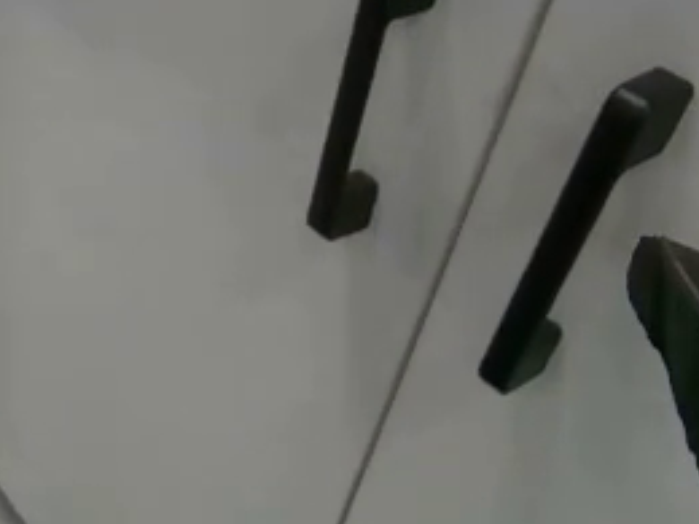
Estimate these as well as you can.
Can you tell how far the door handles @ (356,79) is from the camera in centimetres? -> 27.6 centimeters
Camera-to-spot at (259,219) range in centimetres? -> 36.3 centimeters
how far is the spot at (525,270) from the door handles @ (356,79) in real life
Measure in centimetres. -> 7.8 centimeters
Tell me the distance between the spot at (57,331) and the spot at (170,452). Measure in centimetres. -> 12.0 centimeters
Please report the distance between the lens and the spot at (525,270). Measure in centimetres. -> 25.9 centimeters
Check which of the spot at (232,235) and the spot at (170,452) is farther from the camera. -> the spot at (170,452)
